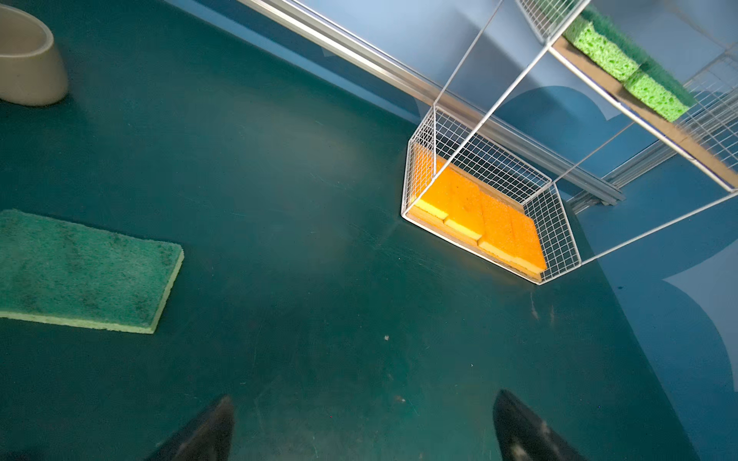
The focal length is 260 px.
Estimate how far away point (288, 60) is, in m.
0.44
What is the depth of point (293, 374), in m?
0.23
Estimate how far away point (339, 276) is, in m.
0.30
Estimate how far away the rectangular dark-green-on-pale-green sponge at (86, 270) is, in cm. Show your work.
Real span ≈ 7.5 cm
Edge pixels: (79, 326), (92, 228)
Apparent span = √((92 - 79)² + (326 - 228)²) = 99 px
Distance = focal length × real span / apparent span = 260 × 7.5 / 99 = 19.7 cm
